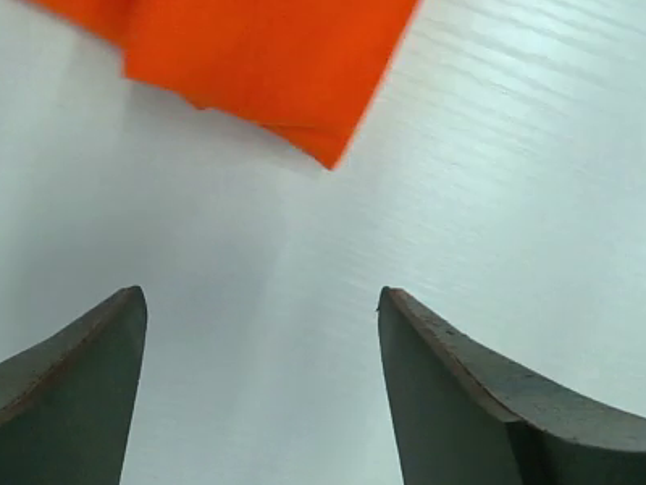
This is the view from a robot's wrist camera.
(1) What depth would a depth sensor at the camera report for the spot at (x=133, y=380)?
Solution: 0.135 m
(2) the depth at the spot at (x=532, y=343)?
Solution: 0.227 m
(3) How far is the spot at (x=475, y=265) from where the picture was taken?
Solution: 0.217 m
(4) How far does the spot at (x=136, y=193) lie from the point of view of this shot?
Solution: 0.195 m
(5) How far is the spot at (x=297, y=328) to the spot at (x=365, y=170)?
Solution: 0.057 m
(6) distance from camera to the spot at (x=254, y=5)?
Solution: 0.167 m
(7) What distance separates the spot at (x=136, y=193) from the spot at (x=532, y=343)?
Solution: 0.143 m
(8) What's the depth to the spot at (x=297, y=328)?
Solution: 0.215 m
